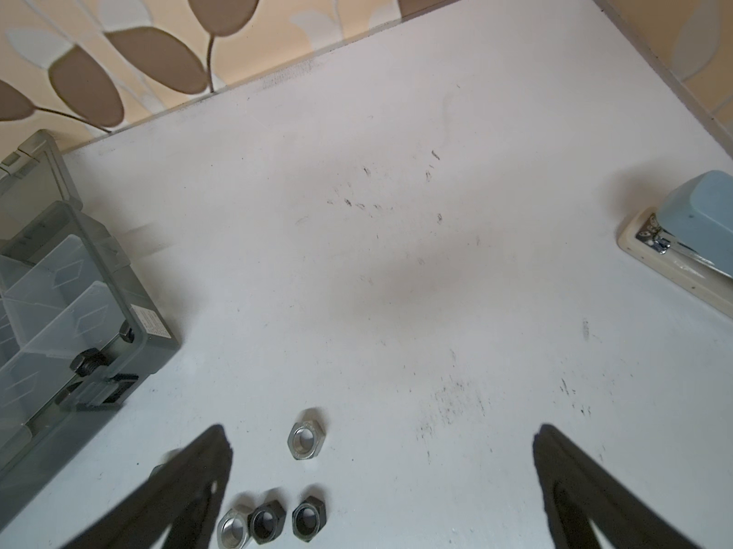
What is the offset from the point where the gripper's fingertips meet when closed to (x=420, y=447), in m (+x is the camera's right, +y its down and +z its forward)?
(0.035, 0.069, 0.130)

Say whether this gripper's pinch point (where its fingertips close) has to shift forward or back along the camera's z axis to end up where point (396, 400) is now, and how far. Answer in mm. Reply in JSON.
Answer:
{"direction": "forward", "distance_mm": 144}

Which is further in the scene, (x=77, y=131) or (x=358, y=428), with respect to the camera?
(x=77, y=131)

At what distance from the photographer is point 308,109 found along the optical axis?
369 mm

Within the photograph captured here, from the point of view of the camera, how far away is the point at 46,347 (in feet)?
0.903

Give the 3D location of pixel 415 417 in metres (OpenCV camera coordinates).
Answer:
(0.038, 0.101, 0.233)

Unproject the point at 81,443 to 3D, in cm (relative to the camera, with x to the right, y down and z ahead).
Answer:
(-24.4, 13.6, 27.8)

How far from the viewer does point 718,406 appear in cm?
19.4

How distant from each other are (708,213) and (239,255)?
0.362 m

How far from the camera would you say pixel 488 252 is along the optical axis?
262mm

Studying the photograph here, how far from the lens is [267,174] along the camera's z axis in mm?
346

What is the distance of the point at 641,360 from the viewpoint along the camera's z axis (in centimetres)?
21.2

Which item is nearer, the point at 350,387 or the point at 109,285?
the point at 350,387

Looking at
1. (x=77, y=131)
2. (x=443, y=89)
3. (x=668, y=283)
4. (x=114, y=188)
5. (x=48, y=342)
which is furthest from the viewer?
(x=77, y=131)

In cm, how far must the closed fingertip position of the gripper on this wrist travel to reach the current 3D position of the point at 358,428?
15.6

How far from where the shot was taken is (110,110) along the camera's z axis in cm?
42.9

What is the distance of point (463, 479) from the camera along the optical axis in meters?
0.213

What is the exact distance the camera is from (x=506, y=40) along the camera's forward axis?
338mm

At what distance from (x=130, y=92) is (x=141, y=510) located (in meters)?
0.513

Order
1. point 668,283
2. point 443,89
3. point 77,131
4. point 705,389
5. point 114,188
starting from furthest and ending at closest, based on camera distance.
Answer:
point 77,131
point 114,188
point 443,89
point 668,283
point 705,389

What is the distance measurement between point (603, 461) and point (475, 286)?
0.449 feet

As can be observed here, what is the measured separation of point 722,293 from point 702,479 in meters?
0.114

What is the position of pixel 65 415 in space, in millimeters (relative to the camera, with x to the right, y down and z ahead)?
(-230, 101, 248)

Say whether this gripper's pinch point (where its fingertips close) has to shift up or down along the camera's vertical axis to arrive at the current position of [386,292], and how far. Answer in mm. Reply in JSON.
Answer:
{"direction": "up", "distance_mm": 35}

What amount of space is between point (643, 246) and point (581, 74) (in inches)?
7.39

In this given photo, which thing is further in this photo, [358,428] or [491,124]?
[491,124]

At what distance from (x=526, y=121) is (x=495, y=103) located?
0.123 ft
